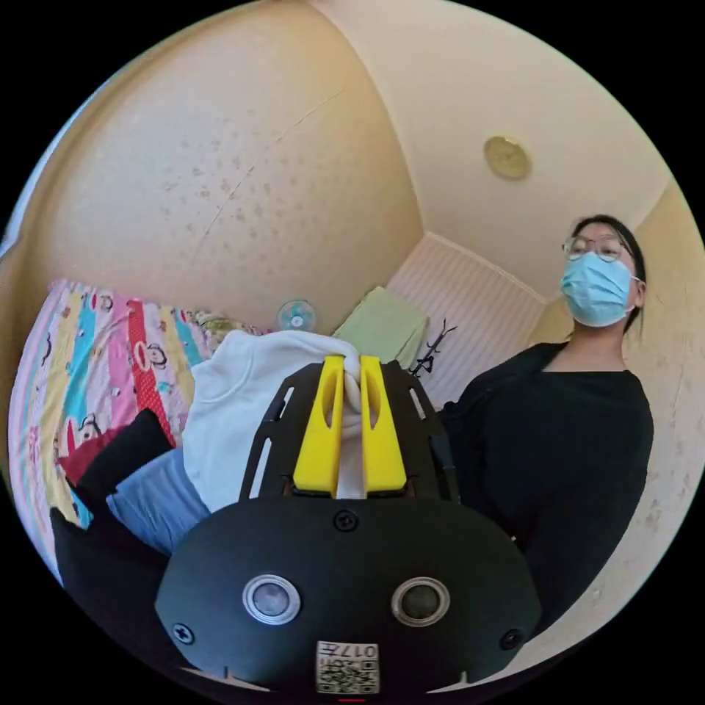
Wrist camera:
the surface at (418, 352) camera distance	258 centimeters
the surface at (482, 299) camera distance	233 centimeters
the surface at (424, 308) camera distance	259 centimeters
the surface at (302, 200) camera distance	127 centimeters
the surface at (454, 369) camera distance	241 centimeters
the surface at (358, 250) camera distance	204 centimeters
